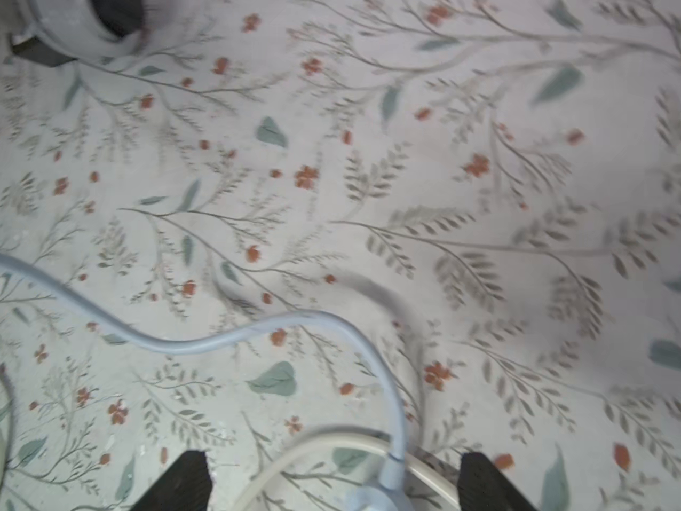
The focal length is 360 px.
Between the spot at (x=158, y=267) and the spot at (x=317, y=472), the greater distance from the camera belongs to the spot at (x=158, y=267).
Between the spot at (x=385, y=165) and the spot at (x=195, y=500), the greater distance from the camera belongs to the spot at (x=385, y=165).
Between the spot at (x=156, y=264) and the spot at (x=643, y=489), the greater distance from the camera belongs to the spot at (x=156, y=264).
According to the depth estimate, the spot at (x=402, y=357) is 20.0 cm from the camera.
